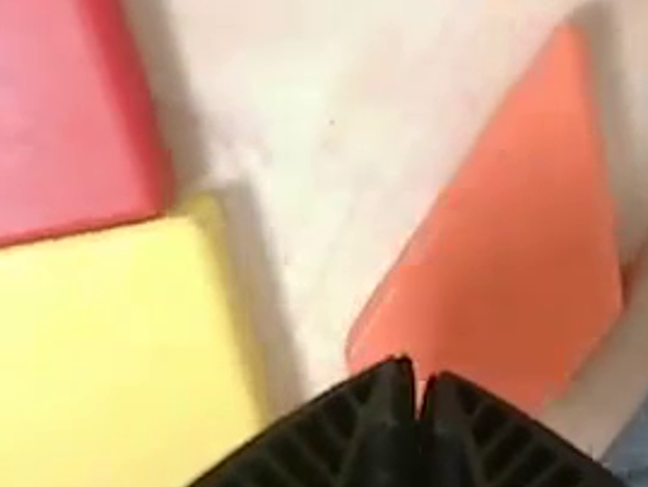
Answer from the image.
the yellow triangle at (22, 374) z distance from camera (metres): 0.140
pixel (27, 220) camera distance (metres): 0.133
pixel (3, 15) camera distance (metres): 0.125
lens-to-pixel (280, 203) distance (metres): 0.136
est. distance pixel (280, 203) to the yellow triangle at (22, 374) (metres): 0.037
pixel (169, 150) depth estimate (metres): 0.135
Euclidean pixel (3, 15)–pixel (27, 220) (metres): 0.023
